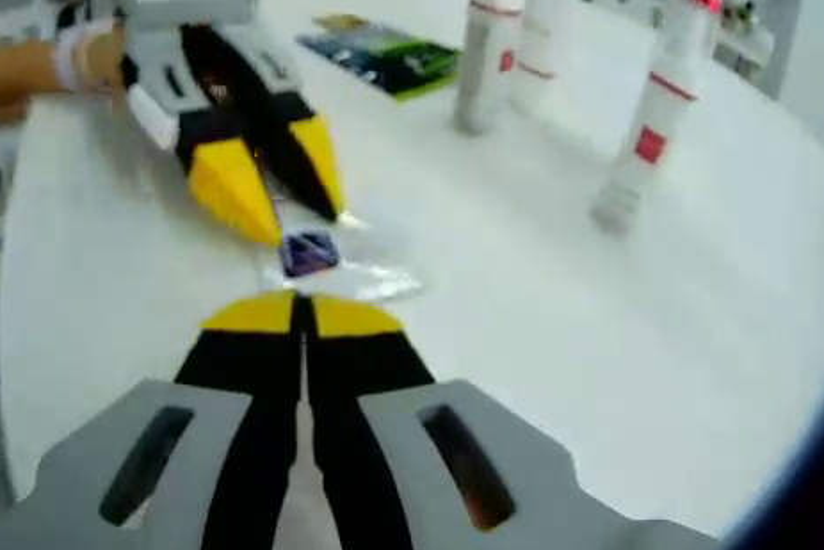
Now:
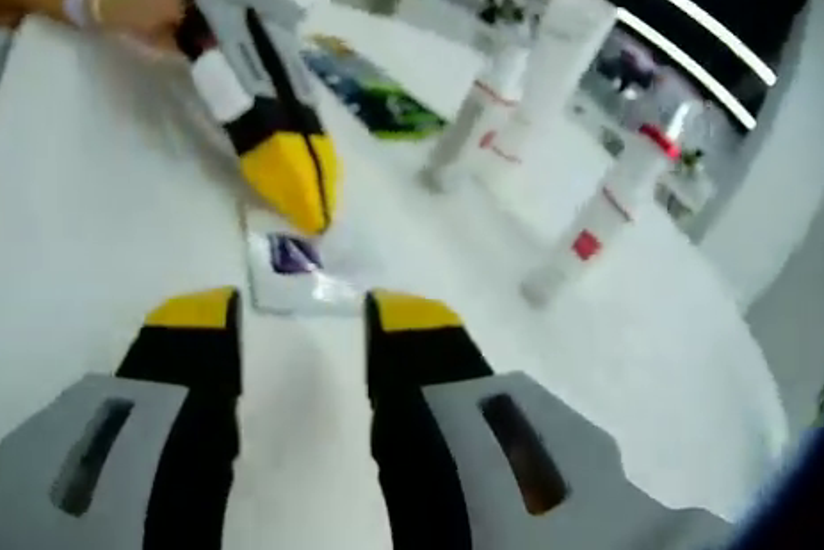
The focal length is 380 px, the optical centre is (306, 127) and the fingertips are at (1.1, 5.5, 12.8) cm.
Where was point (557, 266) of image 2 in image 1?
[620, 179]
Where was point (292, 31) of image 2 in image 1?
[255, 25]
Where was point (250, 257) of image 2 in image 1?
[261, 267]
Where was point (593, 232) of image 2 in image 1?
[653, 125]
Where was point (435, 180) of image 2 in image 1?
[469, 123]
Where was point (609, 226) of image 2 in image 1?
[670, 112]
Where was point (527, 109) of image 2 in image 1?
[539, 14]
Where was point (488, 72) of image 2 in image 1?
out of view
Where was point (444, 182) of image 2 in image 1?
[479, 122]
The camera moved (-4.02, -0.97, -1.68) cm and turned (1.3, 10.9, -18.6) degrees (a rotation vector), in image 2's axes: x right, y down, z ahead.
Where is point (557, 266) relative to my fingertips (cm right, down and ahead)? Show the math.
In image 1: (620, 179)
Lens distortion: noticeable, but triangulation still works here
Corrected for the turn = (620, 179) rotated by (-1.3, -10.9, 18.6) degrees = (487, 257)
Shift in x = 487 - 557 = -70 px
Pixels from centre = 487 - 306 = 181 px
Depth = (focal length · move right - pixels from centre · move ahead) / shift = (380 · (-4.02) - 181 · (-1.68)) / (-70) = (-1527.6 - (-304.08)) / (-70) = -1223.52 / (-70) = 17.5 cm
Right of the camera ≈ 14.7 cm
Down from the camera ≈ 8.2 cm
Offset = (right, down, depth) - fingertips = (14.7, 8.2, 17.5) - (1.1, 5.5, 12.8) = (13.6, 2.7, 4.7) cm
Would closing now pinch that exact spot? no
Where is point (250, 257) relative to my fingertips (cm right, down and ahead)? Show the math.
In image 1: (261, 267)
Lens distortion: small
Corrected for the turn = (261, 267) rotated by (-1.3, -10.9, 18.6) degrees = (138, 249)
Shift in x = 138 - 250 = -112 px
Pixels from centre = 138 - 306 = -168 px
Depth = (focal length · move right - pixels from centre · move ahead) / shift = (380 · (-4.02) - (-168) · (-1.68)) / (-112) = (-1527.6 - 282.24) / (-112) = -1809.84 / (-112) = 16.2 cm
Right of the camera ≈ -2.5 cm
Down from the camera ≈ 5.8 cm
Offset = (right, down, depth) - fingertips = (-2.5, 5.8, 16.2) - (1.1, 5.5, 12.8) = (-3.6, 0.3, 3.4) cm
Would closing now pinch that exact spot? no
